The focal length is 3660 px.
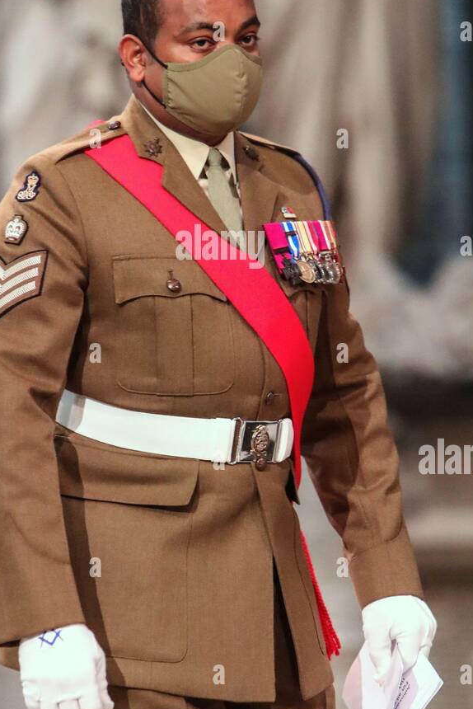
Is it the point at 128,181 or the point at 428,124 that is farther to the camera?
the point at 428,124

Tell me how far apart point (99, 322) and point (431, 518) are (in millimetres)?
8007

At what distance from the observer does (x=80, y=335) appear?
4.77 meters

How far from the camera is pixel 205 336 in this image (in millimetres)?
4727

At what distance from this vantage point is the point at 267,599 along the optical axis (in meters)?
4.77

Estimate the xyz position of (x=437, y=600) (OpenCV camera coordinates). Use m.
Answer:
(0.69, 0.85, 12.63)

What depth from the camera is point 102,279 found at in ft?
15.5

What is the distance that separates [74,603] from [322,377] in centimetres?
86

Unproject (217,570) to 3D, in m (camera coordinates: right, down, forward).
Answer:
(-0.03, 0.28, 4.72)

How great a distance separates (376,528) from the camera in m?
5.08

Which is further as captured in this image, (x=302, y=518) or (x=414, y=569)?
(x=302, y=518)

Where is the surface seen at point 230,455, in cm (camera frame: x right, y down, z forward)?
(-1, 13, 478)

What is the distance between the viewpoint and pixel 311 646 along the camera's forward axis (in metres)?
4.86

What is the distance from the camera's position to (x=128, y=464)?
15.4 ft

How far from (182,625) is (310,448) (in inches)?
26.7

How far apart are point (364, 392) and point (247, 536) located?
48 centimetres

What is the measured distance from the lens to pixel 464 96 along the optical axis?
1342 cm

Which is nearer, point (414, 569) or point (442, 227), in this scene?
point (414, 569)

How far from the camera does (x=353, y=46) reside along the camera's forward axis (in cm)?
1256

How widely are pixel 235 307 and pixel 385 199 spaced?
7.68 metres

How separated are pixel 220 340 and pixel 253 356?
0.06 meters
